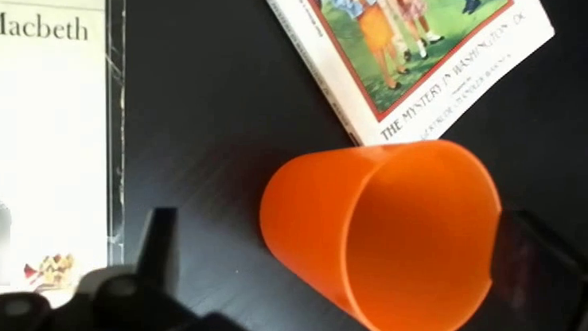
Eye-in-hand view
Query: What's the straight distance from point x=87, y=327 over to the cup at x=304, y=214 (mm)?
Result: Around 133 millimetres
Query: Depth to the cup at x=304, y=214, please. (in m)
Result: Around 0.233 metres
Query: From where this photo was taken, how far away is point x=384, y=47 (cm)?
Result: Around 29.9 centimetres
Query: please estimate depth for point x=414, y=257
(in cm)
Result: Around 25.8 centimetres
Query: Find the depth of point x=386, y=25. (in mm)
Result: Around 298 millimetres
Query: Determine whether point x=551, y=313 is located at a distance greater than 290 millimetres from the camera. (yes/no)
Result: No
